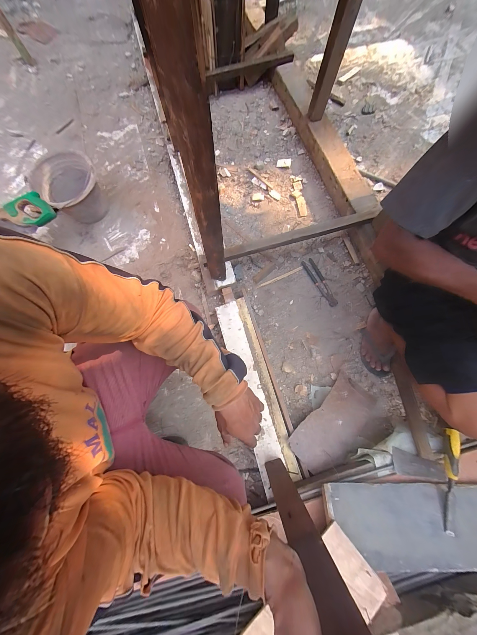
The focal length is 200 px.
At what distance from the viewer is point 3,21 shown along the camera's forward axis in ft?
3.624

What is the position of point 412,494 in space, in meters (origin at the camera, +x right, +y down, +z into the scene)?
(0.455, 0.462, 0.523)

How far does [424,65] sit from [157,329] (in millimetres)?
2059

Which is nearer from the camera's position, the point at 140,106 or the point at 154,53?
the point at 154,53

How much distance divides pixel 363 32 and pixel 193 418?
2.252 m

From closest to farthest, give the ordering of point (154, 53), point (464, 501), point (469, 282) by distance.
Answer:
point (154, 53), point (469, 282), point (464, 501)

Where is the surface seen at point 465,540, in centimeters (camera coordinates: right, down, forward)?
(54.0, 53.2, 47.8)

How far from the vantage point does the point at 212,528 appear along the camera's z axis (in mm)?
259

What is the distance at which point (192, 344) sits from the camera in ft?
1.086

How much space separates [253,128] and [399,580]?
5.645ft

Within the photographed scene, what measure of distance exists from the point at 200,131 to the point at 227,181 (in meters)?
0.761

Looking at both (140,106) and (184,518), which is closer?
(184,518)

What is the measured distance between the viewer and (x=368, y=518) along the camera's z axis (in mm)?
501

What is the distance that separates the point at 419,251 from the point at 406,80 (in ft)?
4.837

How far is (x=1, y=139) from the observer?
0.990 metres

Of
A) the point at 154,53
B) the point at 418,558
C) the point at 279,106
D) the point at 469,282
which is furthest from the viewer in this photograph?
the point at 279,106

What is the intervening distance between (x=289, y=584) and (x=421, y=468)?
539 mm

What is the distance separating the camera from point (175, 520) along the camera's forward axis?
0.268 meters

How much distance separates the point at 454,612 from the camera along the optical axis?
42.8 centimetres

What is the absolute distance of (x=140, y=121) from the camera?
1038mm

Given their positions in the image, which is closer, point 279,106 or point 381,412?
point 381,412

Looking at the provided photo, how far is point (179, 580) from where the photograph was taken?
0.508m

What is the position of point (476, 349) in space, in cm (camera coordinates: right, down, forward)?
(53.7, 7.2, 45.2)
